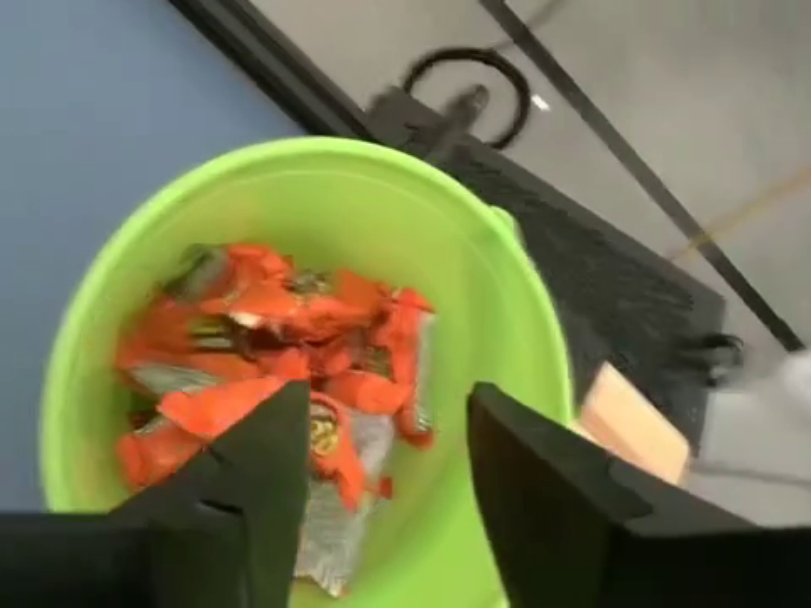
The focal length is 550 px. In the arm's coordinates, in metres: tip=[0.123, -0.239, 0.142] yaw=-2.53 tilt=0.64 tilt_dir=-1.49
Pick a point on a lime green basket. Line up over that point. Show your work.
Lime green basket: pixel (306, 168)
Spot straight below the gripper: (250, 404)
Gap right in the image ≈ -0.006 m (as if seen from straight overhead; perspective puts the point's pixel right of the landing spot)
Gap up in the image ≈ 0.066 m
Image right, in the arm's axes = (cos(yaw), sin(yaw)) = (cos(-2.53), sin(-2.53)) = (-0.819, -0.574)
Image up, in the arm's axes = (-sin(yaw), cos(yaw)) = (0.574, -0.819)
Move = gap right · image right + gap up · image up = -0.006 · (-0.819, -0.574) + 0.066 · (0.574, -0.819) = (0.043, -0.051) m
Goal = tip + move = (0.123, -0.239) + (0.043, -0.051) = (0.166, -0.290) m
Length of the move = √(0.043² + (-0.051)²) = 0.067 m
Lined up before moving (within 0.02 m)? 0.067 ≥ 0.02, so no
